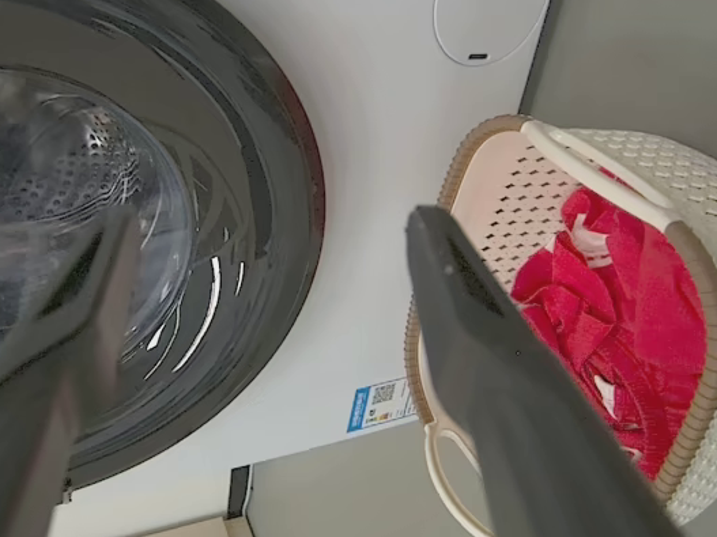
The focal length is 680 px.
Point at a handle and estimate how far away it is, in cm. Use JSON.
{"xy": [649, 205], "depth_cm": 32.9}
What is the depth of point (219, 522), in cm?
158.2
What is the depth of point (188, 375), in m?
0.57
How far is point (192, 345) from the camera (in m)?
0.56
